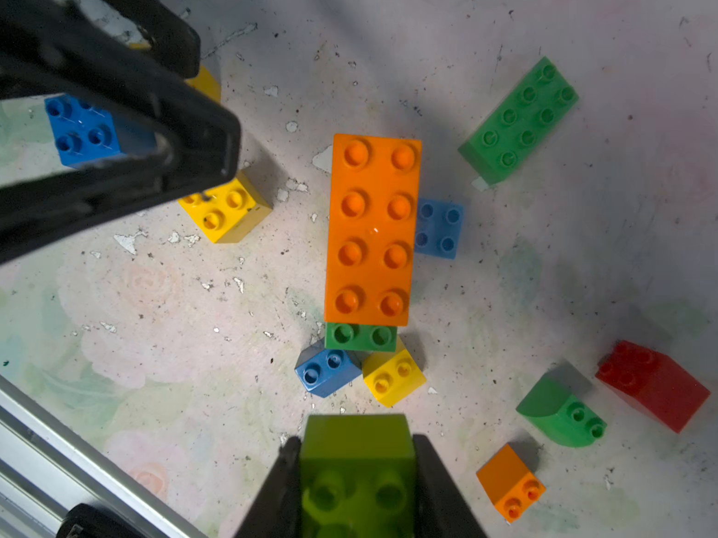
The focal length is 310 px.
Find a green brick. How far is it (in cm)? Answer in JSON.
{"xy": [360, 336], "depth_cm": 13.3}
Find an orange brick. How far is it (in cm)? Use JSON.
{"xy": [370, 229], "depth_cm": 11.1}
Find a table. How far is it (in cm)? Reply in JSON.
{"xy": [172, 291], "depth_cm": 21.0}
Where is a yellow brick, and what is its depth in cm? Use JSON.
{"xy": [227, 208], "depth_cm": 16.5}
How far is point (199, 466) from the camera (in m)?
0.222
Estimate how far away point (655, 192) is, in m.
0.214
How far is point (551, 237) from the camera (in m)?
0.214
